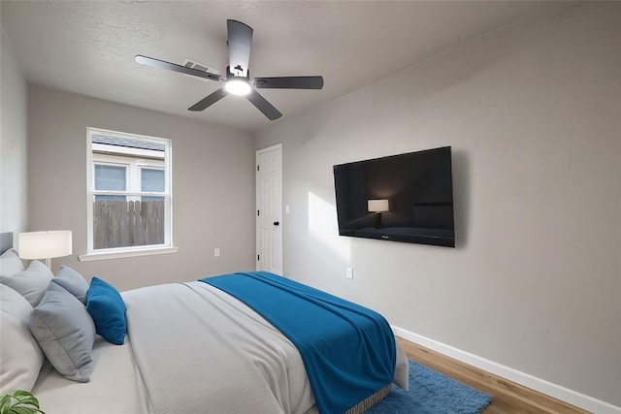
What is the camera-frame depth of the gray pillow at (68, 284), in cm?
170.8
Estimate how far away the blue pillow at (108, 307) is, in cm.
153.8
